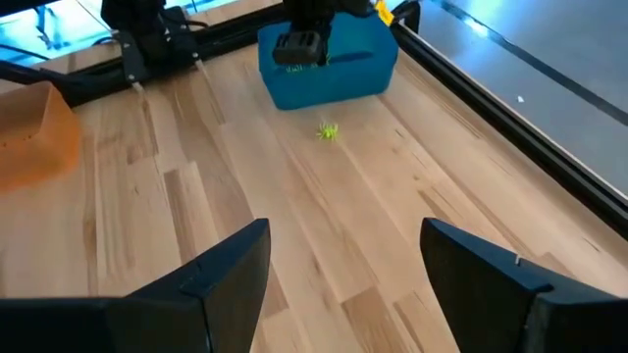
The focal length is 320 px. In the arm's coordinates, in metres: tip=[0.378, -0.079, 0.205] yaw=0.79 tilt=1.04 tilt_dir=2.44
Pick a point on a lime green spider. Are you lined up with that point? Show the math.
Lime green spider: pixel (328, 128)
Where the gripper would land, going straight down: (362, 349)
Gap right in the image ≈ -0.026 m
Gap up in the image ≈ 0.263 m
Image right, in the arm's axes = (cos(yaw), sin(yaw)) = (cos(0.79), sin(0.79)) = (0.704, 0.710)
Image up, in the arm's axes = (-sin(yaw), cos(yaw)) = (-0.710, 0.704)
Move = gap right * image right + gap up * image up = -0.026 * (0.704, 0.710) + 0.263 * (-0.710, 0.704) = (-0.205, 0.167) m
Goal = tip + move = (0.378, -0.079) + (-0.205, 0.167) = (0.173, 0.088) m
Distance to move = sqrt((-0.205)^2 + 0.167^2) = 0.264 m
Lined up (within 0.02 m)? 0.264 >= 0.02, so no
